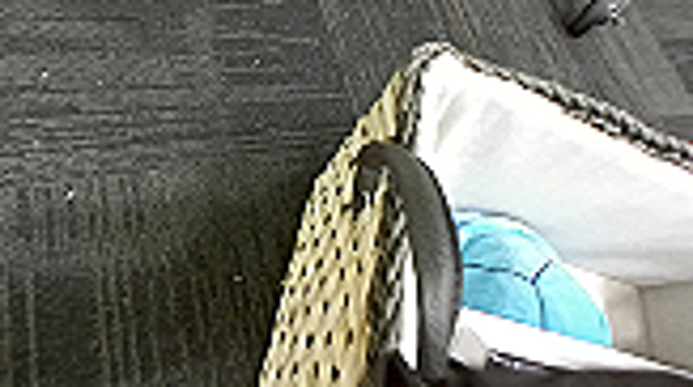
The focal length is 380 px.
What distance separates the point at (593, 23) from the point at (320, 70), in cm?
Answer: Straight-line distance, the point at (593, 23) to the point at (320, 70): 43.3 centimeters.
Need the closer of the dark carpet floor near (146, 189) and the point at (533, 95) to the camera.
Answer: The nearer to the camera, of the dark carpet floor near (146, 189) and the point at (533, 95), is the point at (533, 95).
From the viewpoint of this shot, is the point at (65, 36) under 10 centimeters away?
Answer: no
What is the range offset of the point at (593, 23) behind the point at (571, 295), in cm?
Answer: Measured from the camera, the point at (593, 23) sits behind the point at (571, 295) by 30.3 centimeters.
